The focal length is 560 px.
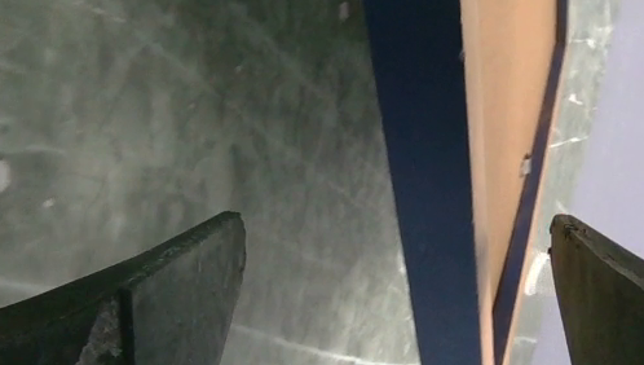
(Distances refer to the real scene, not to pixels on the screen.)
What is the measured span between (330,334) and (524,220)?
117 millimetres

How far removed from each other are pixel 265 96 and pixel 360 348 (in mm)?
172

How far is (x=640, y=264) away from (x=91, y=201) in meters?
0.153

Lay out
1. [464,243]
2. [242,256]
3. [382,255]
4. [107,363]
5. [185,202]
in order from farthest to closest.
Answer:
[382,255] → [185,202] → [242,256] → [464,243] → [107,363]

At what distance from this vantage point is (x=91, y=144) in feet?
0.581

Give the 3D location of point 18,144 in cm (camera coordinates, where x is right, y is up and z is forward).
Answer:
(-7.9, 1.0, 16.3)

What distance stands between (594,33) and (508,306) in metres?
0.405

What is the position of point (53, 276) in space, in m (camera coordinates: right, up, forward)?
(-0.077, -0.027, 0.180)

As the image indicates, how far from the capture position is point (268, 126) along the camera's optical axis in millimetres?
227

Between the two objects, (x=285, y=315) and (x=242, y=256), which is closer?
(x=242, y=256)

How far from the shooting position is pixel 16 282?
0.173 meters

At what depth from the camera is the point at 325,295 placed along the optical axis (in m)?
0.287

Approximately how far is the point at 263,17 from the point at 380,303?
0.616ft

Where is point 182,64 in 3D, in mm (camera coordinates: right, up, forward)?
(-44, 39, 192)

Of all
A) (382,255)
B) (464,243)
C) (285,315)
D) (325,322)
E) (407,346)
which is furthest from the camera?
(407,346)

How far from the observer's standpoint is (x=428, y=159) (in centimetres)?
12.0

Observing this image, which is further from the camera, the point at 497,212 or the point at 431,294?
the point at 497,212

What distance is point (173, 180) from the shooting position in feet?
0.663

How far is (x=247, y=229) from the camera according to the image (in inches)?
9.25

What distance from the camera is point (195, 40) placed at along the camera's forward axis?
0.635ft

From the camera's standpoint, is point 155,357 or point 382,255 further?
point 382,255

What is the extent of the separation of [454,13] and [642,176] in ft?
1.827

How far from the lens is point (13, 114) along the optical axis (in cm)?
16.0
